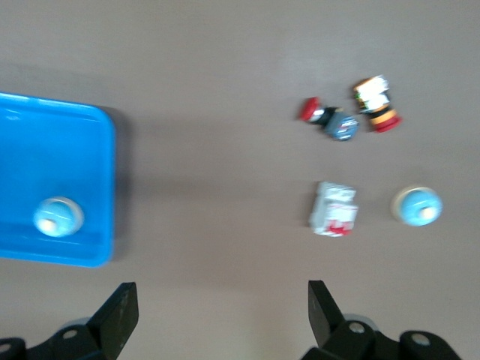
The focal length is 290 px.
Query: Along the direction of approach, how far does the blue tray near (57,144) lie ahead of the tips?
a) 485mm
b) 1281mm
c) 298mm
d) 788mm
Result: c
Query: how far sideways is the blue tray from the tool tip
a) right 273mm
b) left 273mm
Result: b
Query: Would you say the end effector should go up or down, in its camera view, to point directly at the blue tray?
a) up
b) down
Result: a
